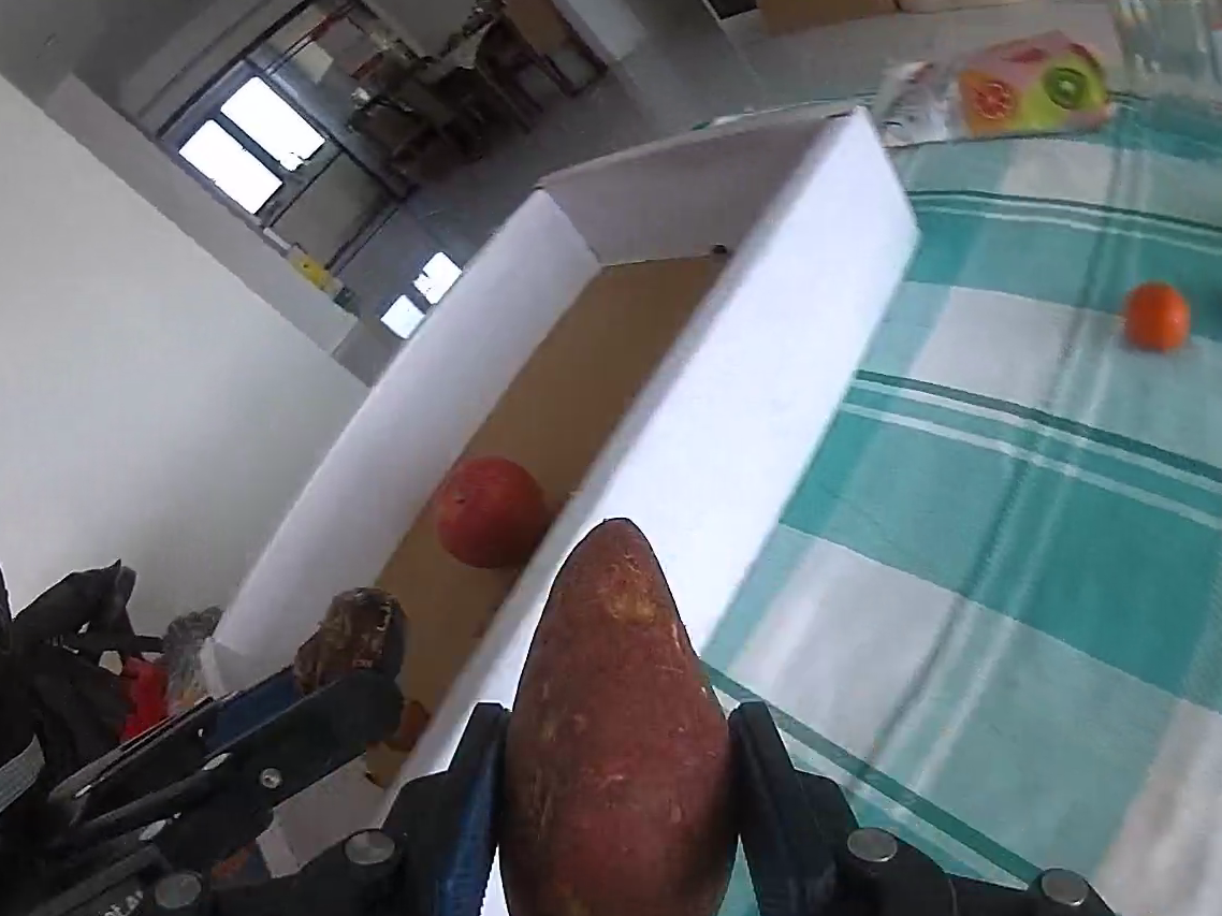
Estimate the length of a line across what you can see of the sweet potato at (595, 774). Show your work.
Physical size ≈ 3.4 cm
Endpoints: (504, 774), (730, 774)
Size in pixels = 730 − 504 = 226 px
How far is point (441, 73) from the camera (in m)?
3.291
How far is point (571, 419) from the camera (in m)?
0.448
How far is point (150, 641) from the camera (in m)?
1.002
